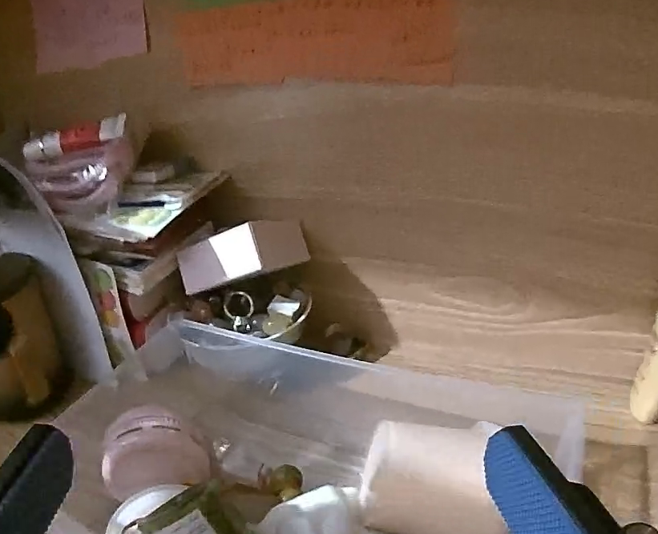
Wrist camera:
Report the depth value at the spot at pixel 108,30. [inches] 14.4 inches
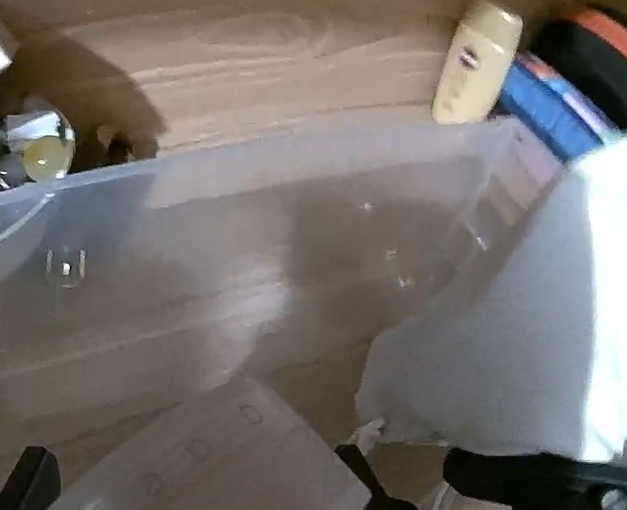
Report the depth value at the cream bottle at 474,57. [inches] 11.8 inches
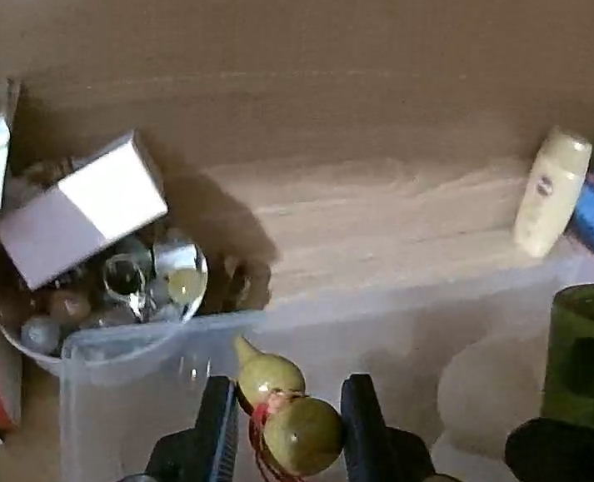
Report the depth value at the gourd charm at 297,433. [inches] 4.1 inches
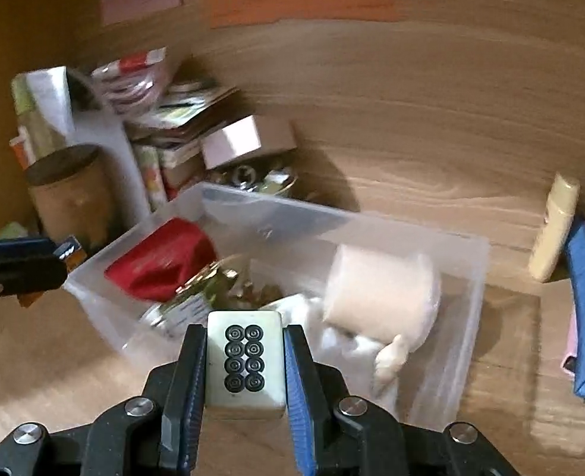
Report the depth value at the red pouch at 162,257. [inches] 9.7 inches
